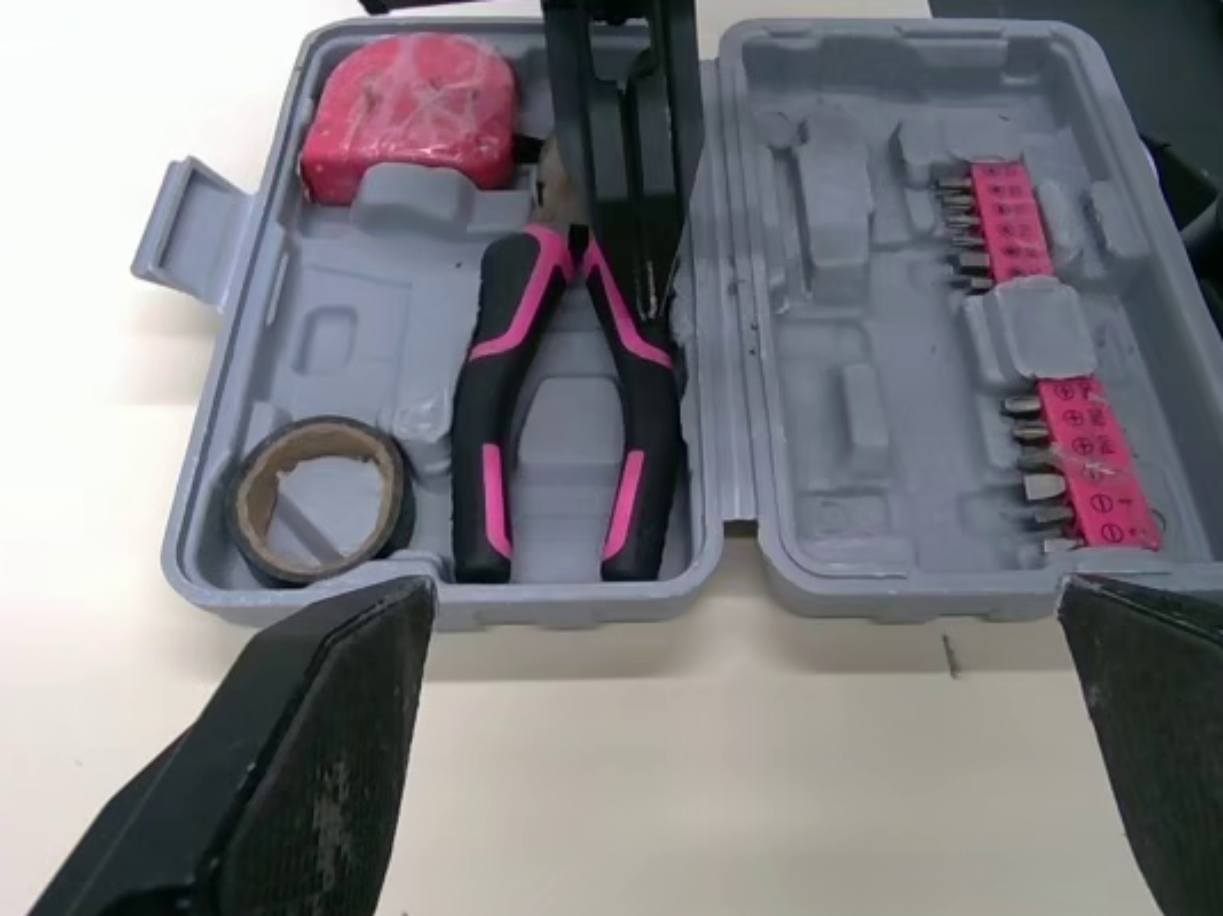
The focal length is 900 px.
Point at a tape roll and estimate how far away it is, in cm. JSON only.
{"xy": [328, 491], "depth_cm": 20.9}
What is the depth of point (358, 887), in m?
0.075
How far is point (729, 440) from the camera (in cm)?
20.7
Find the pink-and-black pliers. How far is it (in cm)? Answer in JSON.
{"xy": [653, 417], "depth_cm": 20.9}
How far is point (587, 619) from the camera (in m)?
0.196
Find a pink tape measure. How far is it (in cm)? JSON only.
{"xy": [415, 97], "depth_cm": 25.9}
